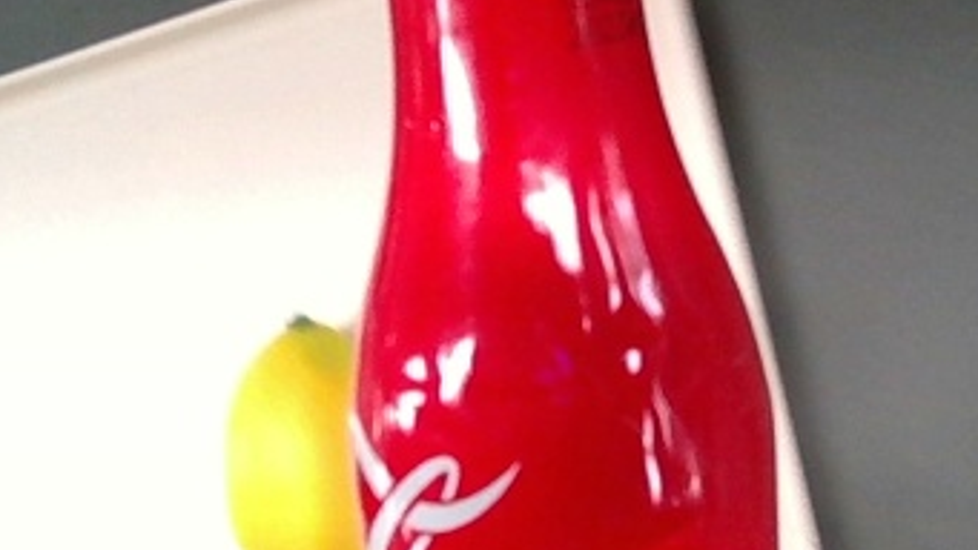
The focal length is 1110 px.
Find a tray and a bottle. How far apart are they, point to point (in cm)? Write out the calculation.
Tray: pixel (7, 325), depth ≈ 40.8 cm
Bottle: pixel (552, 413), depth ≈ 11.3 cm
Gap in the image plane ≈ 22.9 cm
Depth gap = 40.8 - 11.3 = 29.5 cm
Straight-line distance = sqrt(gap in the image plane^2 + depth gap^2) = sqrt(22.9^2 + 29.5^2) = 37.3 cm
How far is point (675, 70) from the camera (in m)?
0.330
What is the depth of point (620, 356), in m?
0.114
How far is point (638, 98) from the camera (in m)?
0.116
